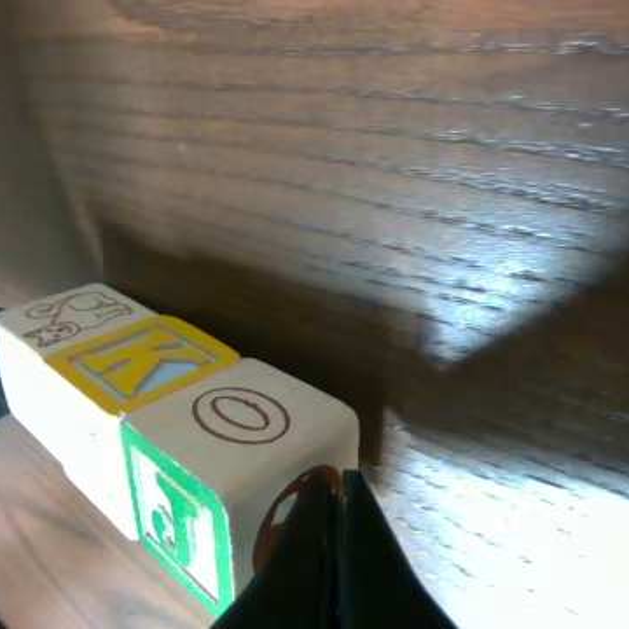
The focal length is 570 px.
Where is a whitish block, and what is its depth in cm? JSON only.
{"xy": [228, 442], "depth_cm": 9.2}
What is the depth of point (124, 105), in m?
0.121
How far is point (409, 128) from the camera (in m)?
0.083
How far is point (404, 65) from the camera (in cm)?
8.1
